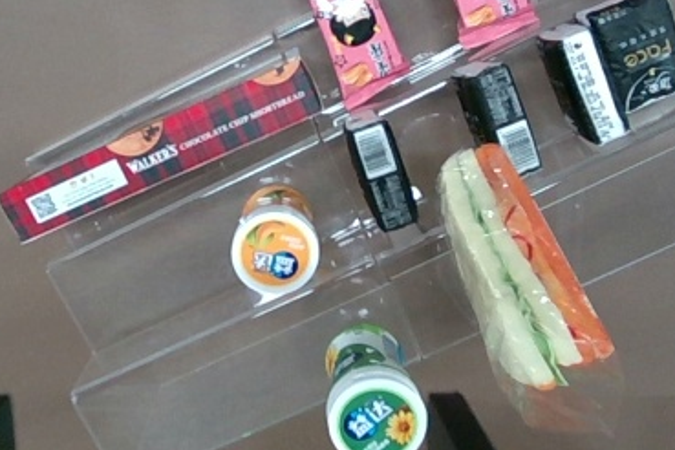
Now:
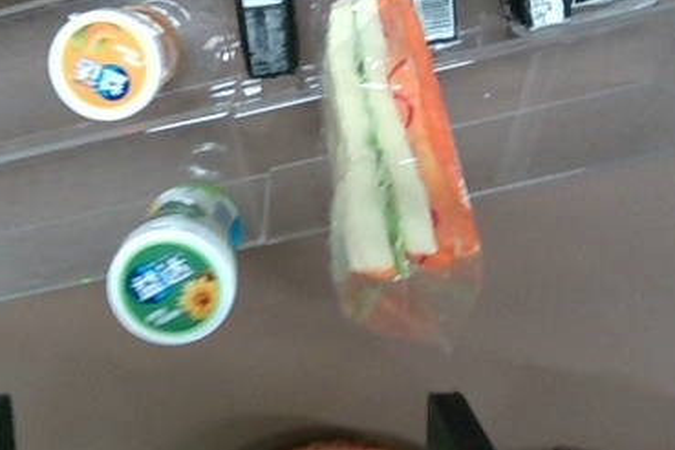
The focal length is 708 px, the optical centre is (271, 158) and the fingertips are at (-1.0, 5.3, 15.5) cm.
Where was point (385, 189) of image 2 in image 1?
[528, 317]
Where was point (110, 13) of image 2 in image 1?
[272, 214]
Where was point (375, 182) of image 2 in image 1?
[519, 312]
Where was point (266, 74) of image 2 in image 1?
[396, 226]
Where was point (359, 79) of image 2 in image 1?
[482, 228]
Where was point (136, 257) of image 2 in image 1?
[347, 406]
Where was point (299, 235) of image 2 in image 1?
[447, 347]
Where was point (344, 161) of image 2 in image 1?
[488, 298]
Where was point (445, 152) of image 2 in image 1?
[565, 275]
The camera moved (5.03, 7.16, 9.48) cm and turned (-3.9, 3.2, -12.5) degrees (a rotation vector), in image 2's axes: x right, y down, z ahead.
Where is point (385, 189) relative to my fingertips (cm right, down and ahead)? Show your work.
Same point in image 1: (528, 317)
Lens distortion: small
Without the rotation = (528, 317) rotated by (3.9, -3.2, 12.5) degrees = (447, 311)
Parallax in y = 311 - 189 = 122 px
Pixels from centre = 311 - 158 = 153 px
Depth = (focal length * move down - pixels from centre * move ahead) / parallax = (708 * 7.16 - 153 * 9.48) / 122 = (5069.28 - 1450.44) / 122 = 3618.84 / 122 = 29.7 cm
Right of the camera = (x - centre x) * depth / focal length = (385 - 271) * 29.7 / 708 = 4.8 cm
Down from the camera = (y - centre y) * depth / focal length = (189 - 158) * 29.7 / 708 = 1.3 cm
From the fingertips = (right, down, depth) - fingertips = (4.8, 1.3, 29.7) - (-1.0, 5.3, 15.5) = (5.8, -4.0, 14.2) cm
Between the fingers? no
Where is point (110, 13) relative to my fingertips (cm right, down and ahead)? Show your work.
Same point in image 1: (272, 214)
Lens distortion: small
Without the rotation = (272, 214) rotated by (3.9, -3.2, 12.5) degrees = (226, 161)
Parallax in y = 161 - 13 = 148 px
Pixels from centre = 161 - 158 = 3 px
Depth = (focal length * move down - pixels from centre * move ahead) / parallax = (708 * 7.16 - 3 * 9.48) / 148 = (5069.28 - 28.44) / 148 = 5040.84 / 148 = 34.1 cm
Right of the camera = (x - centre x) * depth / focal length = (110 - 271) * 34.1 / 708 = -7.8 cm
Down from the camera = (y - centre y) * depth / focal length = (13 - 158) * 34.1 / 708 = -7.0 cm
From the fingertips = (right, down, depth) - fingertips = (-7.8, -7.0, 34.1) - (-1.0, 5.3, 15.5) = (-6.8, -12.3, 18.6) cm
Between the fingers? no
